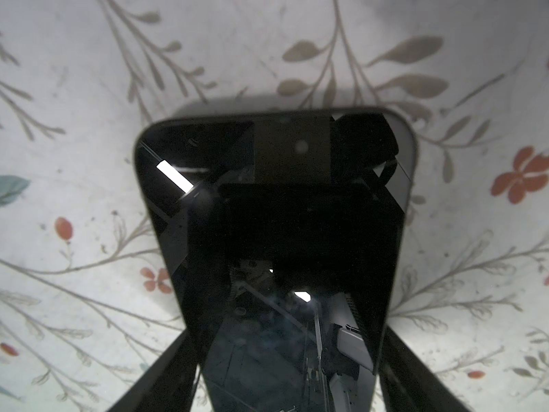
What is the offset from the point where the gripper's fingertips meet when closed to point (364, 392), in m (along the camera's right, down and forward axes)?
(0.035, 0.026, 0.003)

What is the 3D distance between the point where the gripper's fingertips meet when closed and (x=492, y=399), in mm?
109

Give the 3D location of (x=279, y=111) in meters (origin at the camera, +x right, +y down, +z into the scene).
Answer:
(0.001, -0.023, 0.061)

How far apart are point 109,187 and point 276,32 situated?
2.44 inches

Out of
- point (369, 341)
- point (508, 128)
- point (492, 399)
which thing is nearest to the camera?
point (508, 128)

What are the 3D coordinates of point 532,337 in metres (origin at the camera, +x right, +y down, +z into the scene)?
(0.107, 0.051, 0.090)

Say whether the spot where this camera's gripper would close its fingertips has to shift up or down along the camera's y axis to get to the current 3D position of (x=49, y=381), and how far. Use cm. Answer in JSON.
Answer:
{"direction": "down", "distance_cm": 2.4}

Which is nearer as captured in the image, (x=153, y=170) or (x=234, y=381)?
(x=153, y=170)

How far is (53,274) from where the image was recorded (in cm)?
8.5

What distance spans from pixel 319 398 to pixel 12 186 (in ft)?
0.433

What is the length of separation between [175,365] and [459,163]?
0.348ft

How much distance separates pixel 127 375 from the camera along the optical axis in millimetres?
107

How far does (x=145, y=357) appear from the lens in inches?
4.00

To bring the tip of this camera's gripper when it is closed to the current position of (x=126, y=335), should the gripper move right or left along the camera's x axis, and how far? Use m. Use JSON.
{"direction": "left", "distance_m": 0.064}

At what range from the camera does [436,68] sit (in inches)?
2.19

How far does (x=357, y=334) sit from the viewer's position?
0.085 m

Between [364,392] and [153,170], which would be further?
[364,392]

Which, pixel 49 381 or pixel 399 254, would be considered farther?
pixel 49 381

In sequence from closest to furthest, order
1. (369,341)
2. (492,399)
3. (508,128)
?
(508,128) → (369,341) → (492,399)

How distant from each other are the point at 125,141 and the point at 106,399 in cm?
12.1

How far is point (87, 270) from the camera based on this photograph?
84 millimetres

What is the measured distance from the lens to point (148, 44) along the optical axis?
0.185ft

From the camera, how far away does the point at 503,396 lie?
10.6 cm

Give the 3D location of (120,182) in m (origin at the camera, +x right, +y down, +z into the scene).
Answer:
(-0.045, -0.007, 0.070)

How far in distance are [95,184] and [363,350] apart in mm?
106

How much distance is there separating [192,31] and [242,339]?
0.090 m

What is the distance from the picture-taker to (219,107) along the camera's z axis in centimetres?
6.1
